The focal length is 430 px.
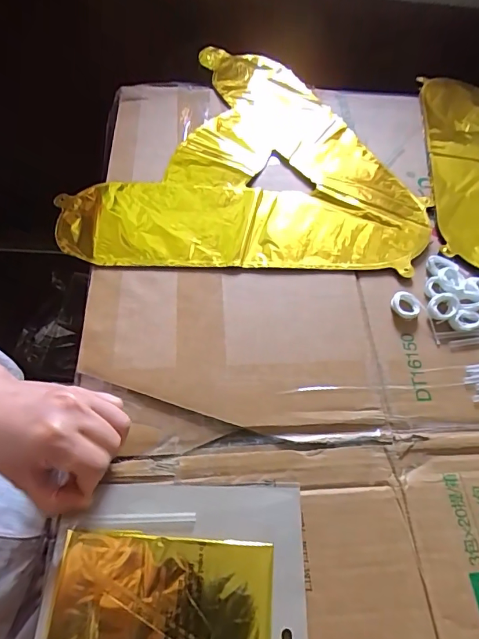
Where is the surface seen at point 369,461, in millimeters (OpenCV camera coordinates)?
(98, 108, 329)

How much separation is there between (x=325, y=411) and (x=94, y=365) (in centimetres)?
19.2

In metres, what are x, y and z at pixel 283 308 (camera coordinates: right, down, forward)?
(0.040, -0.010, 0.396)

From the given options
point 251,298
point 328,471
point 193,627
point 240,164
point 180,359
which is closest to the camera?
point 193,627

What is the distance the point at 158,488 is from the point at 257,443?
8.0 cm

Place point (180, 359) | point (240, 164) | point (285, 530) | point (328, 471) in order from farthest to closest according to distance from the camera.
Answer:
1. point (240, 164)
2. point (180, 359)
3. point (328, 471)
4. point (285, 530)

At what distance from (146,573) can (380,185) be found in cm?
44.1

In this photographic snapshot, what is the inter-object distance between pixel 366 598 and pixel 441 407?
15.9 centimetres

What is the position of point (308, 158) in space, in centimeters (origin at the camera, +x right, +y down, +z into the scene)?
(8.2, -19.0, 51.2)

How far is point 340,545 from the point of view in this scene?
298mm

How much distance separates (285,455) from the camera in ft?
1.080

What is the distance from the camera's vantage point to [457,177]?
20.21 inches

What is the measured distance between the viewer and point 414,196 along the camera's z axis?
489mm

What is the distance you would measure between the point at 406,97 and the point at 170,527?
0.651m

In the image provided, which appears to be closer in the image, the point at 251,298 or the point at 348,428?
the point at 348,428

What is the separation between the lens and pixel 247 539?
29.0 centimetres

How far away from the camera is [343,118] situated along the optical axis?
0.563m

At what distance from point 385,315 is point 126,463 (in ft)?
0.846

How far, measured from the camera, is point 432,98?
0.612 m

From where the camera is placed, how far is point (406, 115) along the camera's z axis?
59.3cm

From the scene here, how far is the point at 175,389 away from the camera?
34.7cm

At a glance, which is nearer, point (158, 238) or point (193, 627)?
point (193, 627)

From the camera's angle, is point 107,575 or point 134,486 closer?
point 107,575
